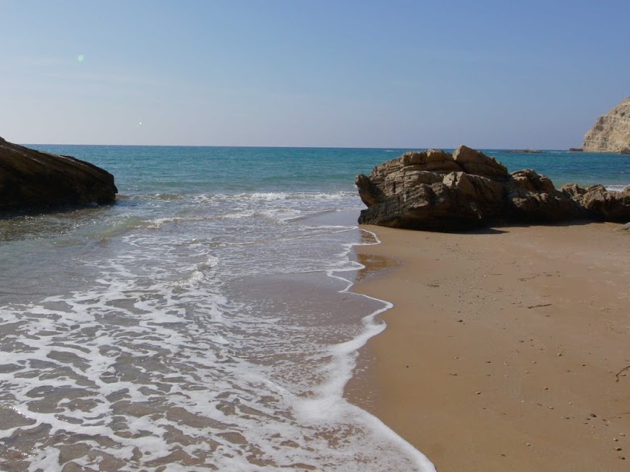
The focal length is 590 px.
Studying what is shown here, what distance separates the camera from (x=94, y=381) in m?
6.19

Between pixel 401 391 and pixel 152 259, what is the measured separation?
8.41 m

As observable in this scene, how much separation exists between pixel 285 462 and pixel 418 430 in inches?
52.7

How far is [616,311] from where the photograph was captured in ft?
32.0

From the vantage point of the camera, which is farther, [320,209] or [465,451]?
[320,209]

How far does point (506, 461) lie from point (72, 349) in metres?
4.89

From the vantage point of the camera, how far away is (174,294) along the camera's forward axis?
10119mm

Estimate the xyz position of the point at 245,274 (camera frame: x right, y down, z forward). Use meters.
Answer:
(-1.47, 0.77, 11.98)

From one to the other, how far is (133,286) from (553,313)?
6.73m

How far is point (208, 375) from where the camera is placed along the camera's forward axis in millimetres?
6535

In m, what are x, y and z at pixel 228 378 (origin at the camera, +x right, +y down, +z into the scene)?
(-0.96, 1.53, 6.48)

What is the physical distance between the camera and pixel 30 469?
433 cm

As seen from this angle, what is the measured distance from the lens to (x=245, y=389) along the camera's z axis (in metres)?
6.19

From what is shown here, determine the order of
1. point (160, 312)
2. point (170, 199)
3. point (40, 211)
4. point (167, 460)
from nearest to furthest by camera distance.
point (167, 460), point (160, 312), point (40, 211), point (170, 199)

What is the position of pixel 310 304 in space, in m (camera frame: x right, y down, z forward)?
(-0.15, 1.08, 9.80)

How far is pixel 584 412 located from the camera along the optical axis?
6033 mm

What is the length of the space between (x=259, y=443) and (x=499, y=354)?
11.9 ft

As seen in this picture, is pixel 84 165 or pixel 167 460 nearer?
pixel 167 460

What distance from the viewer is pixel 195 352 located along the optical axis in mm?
7258

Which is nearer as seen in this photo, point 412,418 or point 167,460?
point 167,460

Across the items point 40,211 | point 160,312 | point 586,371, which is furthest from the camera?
point 40,211

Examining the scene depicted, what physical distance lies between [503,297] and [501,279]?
1.57 m

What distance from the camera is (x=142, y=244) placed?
1533 centimetres
